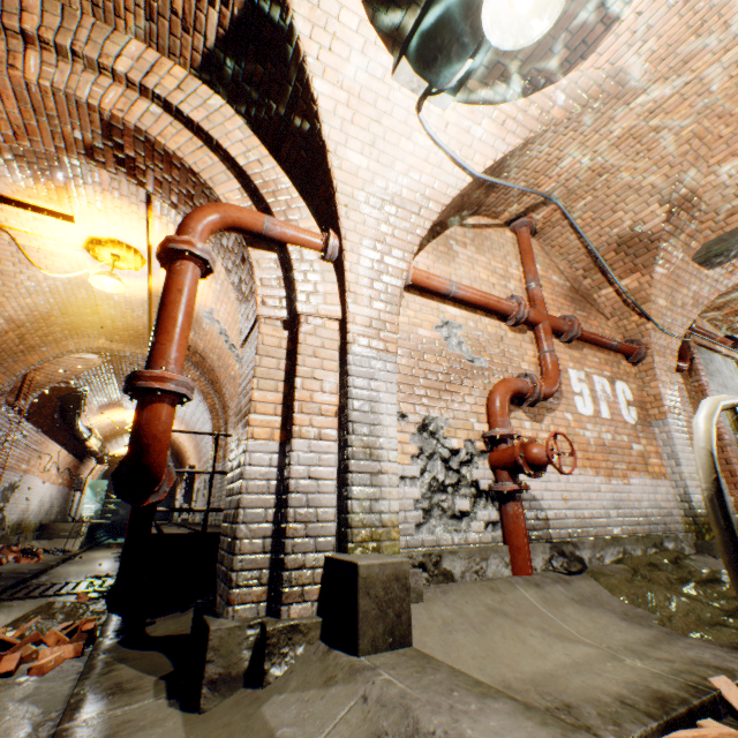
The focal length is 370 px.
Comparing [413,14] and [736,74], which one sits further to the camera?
[736,74]

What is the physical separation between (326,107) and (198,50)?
1.27 m

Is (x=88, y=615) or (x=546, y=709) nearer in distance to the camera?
(x=546, y=709)

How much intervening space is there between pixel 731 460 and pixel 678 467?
180cm

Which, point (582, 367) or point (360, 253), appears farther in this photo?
point (582, 367)

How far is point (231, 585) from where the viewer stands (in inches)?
91.0

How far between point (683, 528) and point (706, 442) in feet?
17.8

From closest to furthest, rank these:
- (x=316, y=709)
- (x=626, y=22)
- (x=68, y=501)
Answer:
(x=316, y=709), (x=626, y=22), (x=68, y=501)

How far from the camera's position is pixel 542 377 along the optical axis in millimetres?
4359

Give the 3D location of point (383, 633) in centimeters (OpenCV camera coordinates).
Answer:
(8, 145, 203)

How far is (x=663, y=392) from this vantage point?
5.38 meters

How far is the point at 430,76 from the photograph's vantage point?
3012mm

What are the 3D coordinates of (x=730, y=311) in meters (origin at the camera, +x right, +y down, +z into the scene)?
(7.41, -1.17, 7.56)

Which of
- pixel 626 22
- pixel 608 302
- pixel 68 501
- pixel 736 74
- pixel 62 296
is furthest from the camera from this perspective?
pixel 68 501

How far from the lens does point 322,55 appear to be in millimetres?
2812

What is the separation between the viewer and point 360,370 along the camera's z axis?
9.82ft

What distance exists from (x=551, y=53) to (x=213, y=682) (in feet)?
16.8

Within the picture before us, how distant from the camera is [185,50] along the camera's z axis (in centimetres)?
316

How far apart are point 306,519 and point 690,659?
2.52 metres

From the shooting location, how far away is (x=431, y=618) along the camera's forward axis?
7.82ft

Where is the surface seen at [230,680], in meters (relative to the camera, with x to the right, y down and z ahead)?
(-0.78, 1.75, 2.07)

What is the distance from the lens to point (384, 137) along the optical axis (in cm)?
321

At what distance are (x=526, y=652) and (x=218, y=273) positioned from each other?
539 cm
